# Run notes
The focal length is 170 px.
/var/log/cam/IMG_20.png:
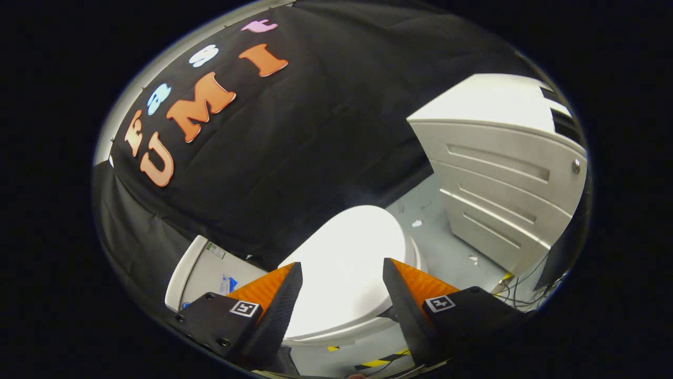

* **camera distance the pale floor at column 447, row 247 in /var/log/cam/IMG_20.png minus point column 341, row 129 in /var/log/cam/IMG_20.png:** -29.1 centimetres
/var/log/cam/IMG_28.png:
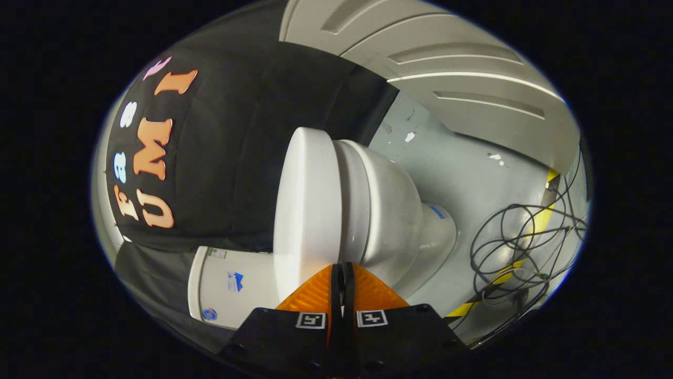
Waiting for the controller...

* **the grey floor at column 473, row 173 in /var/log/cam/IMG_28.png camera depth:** 38.2 centimetres
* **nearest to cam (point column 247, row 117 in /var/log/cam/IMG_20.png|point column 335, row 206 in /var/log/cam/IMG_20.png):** point column 247, row 117 in /var/log/cam/IMG_20.png
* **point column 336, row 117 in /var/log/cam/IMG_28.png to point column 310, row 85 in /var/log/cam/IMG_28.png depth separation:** 16.2 centimetres
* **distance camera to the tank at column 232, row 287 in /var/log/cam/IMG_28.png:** 37.5 centimetres
